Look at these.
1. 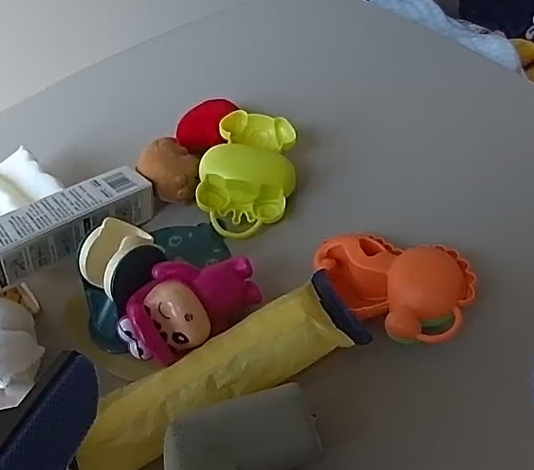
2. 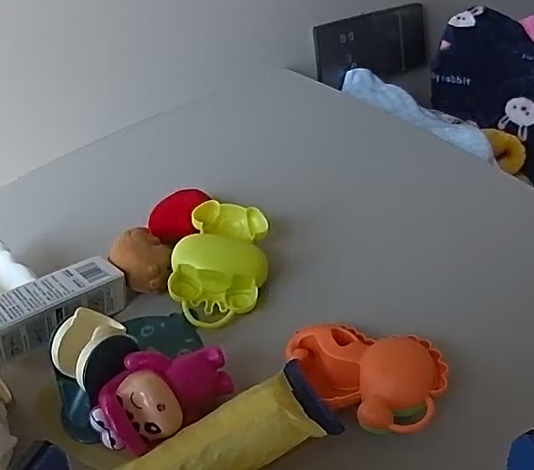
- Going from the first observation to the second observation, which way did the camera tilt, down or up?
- Up
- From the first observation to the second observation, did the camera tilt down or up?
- Up
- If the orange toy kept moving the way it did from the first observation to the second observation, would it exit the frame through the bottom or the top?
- The bottom
